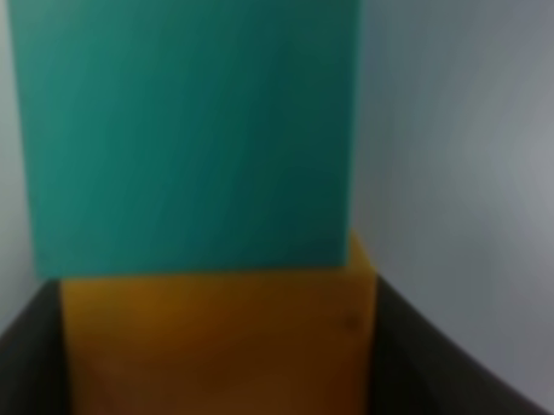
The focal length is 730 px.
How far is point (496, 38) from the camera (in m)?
0.127
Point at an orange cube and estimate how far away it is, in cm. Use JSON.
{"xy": [215, 350], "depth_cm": 10.1}
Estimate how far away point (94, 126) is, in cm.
8.8
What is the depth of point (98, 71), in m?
0.086
